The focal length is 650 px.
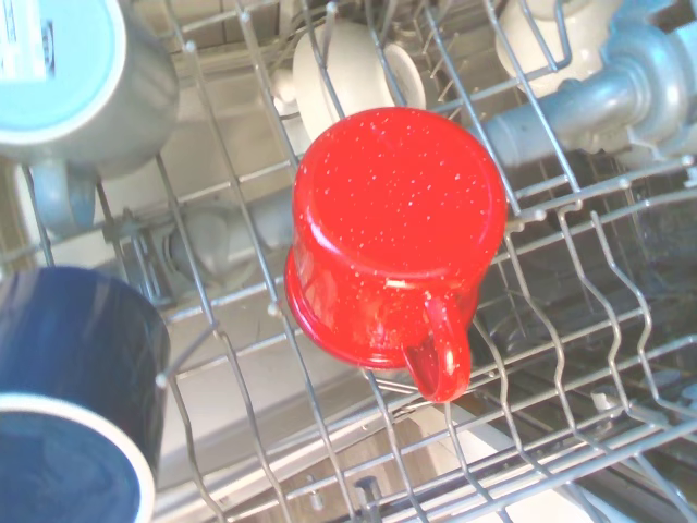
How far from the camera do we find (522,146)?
336 millimetres

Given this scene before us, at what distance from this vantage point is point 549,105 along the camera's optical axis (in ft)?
1.094

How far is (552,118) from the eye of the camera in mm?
331

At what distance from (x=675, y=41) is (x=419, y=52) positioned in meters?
0.413

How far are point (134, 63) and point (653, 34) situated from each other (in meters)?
0.222

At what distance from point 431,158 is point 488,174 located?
21 millimetres

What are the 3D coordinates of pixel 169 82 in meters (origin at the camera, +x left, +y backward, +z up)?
(0.086, -0.299, 0.083)

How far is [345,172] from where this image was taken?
23.6 centimetres

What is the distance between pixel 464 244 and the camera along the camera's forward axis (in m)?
0.229

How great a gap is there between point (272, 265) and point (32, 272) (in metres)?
0.112

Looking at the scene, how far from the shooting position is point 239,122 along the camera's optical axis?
2.065 feet

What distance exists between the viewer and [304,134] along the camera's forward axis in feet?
2.110

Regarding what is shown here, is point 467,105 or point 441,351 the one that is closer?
point 441,351

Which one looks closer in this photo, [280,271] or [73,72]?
[73,72]

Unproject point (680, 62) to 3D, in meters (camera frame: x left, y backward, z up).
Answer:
(-0.140, -0.285, 0.088)

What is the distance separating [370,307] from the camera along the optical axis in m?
0.240

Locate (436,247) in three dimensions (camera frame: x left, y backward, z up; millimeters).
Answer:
(-27, -227, 6)

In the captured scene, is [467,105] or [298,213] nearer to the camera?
[298,213]

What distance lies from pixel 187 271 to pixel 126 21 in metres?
0.129

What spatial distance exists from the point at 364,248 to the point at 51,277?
13.0cm

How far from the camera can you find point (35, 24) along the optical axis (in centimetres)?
23.5
